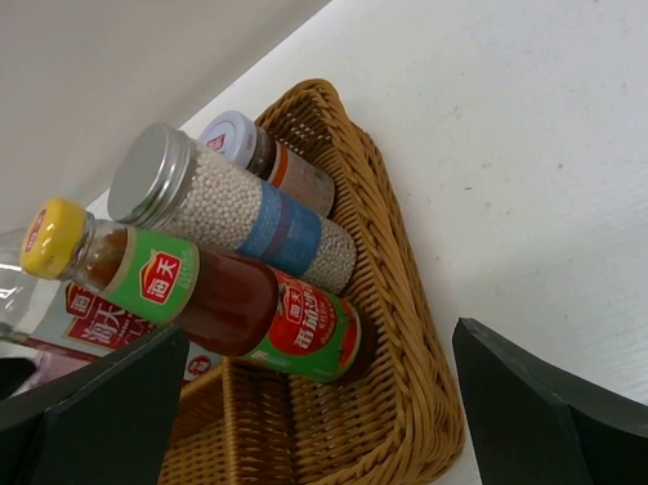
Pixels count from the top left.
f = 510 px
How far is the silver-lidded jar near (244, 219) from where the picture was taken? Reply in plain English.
About 28.0 cm from the camera.
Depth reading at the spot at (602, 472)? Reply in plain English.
6.4 cm from the camera.
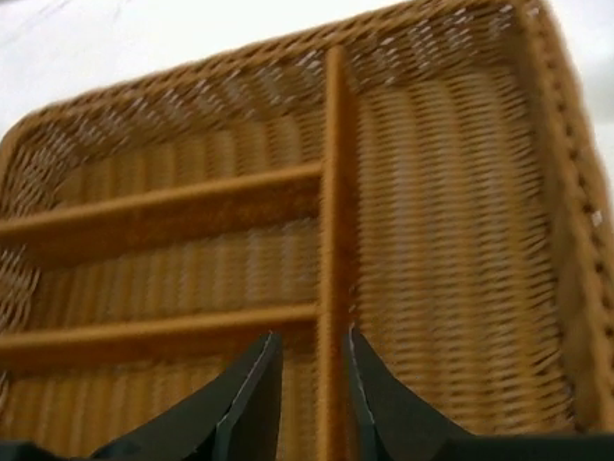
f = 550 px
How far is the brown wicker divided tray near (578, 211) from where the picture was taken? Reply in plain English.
About 23.6 cm from the camera.
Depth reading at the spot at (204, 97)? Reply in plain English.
39.6 cm from the camera.
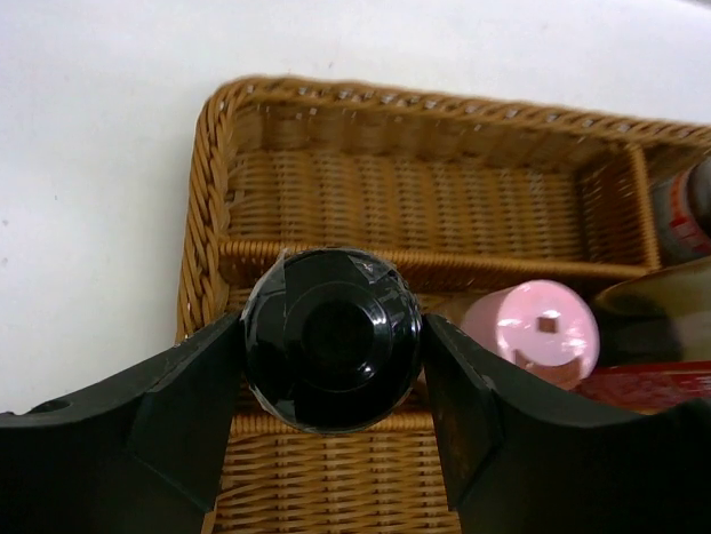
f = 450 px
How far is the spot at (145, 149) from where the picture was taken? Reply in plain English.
About 29.0 cm from the camera.
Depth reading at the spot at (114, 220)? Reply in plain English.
27.4 cm from the camera.
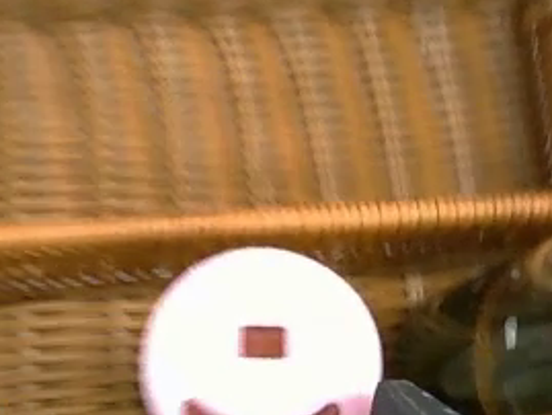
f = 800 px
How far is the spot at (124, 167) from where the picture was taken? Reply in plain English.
About 27.8 cm from the camera.
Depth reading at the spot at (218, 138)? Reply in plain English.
28.6 cm from the camera.
